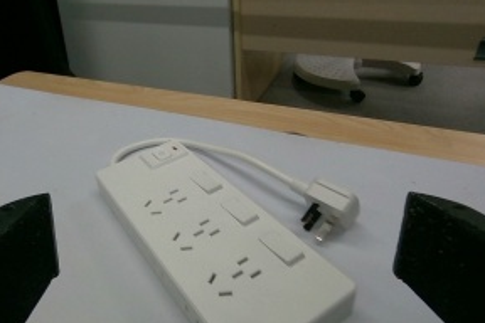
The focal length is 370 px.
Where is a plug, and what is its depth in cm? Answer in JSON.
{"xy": [334, 202], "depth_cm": 25.7}
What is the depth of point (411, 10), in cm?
117.2
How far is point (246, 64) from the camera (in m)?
1.565
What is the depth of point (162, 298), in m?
0.245
